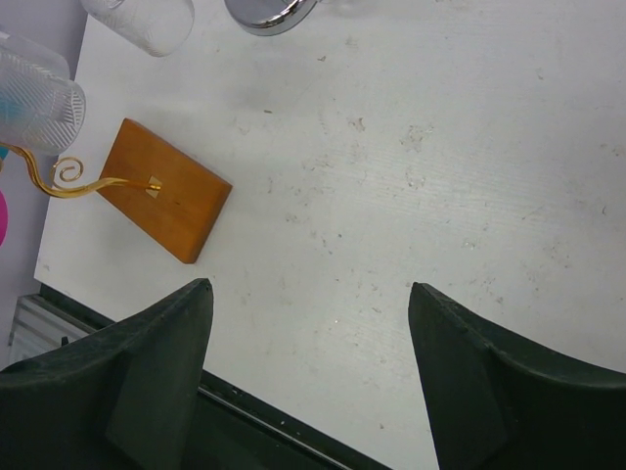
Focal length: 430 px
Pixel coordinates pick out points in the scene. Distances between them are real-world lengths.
[INFO] dist the spot at pixel (118, 98) to the spot at pixel (360, 134): 40.6 centimeters
[INFO] the spot at pixel (118, 98) to the spot at pixel (49, 71) depth separation: 32.4 centimeters
[INFO] the spot at pixel (118, 423) depth estimate: 7.8 centimeters
